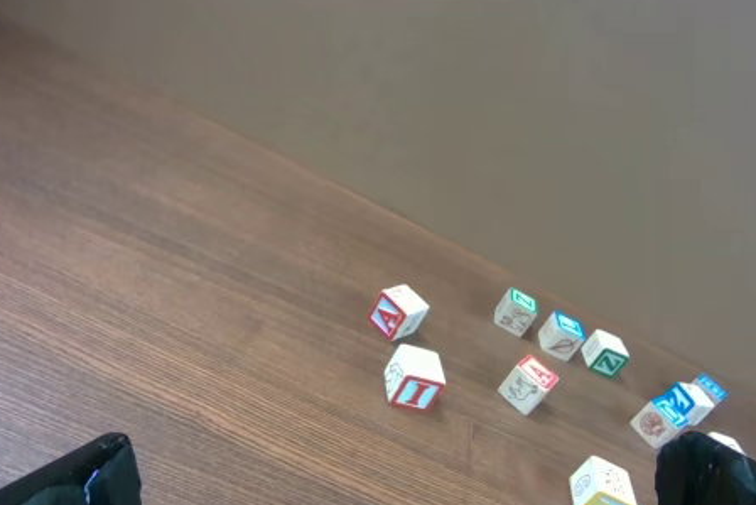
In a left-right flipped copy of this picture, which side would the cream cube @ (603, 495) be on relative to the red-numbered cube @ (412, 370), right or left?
left
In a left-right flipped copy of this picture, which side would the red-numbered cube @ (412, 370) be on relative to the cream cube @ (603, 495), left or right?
right
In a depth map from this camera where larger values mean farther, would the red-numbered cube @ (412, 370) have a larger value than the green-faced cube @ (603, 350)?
no
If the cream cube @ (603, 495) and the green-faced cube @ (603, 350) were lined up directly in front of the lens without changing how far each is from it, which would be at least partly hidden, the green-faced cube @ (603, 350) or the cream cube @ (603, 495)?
the green-faced cube
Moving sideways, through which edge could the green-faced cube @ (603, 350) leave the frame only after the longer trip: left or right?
left
